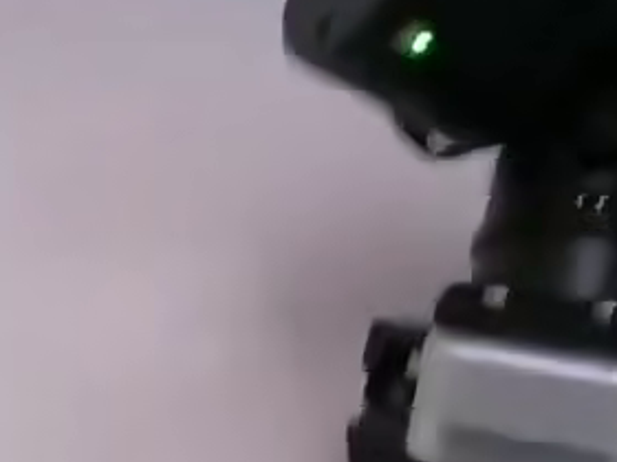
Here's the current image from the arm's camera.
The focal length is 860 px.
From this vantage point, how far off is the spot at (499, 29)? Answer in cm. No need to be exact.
20 centimeters.
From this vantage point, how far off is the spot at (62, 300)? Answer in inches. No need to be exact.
13 inches.
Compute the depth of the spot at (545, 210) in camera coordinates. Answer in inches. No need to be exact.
8 inches.
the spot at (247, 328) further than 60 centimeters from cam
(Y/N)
N.
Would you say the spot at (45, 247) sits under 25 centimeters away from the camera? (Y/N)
N.
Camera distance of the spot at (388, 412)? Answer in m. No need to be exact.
0.22 meters.
